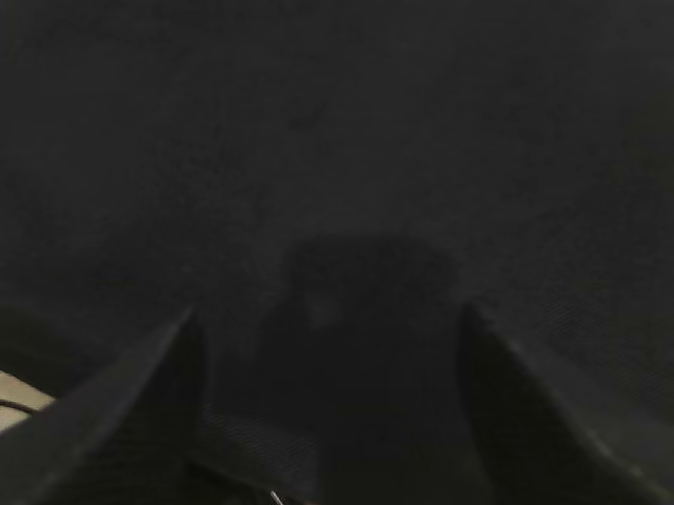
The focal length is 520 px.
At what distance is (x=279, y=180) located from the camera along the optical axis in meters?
0.22

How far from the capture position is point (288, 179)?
21.8 cm

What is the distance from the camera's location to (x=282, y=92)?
234 mm
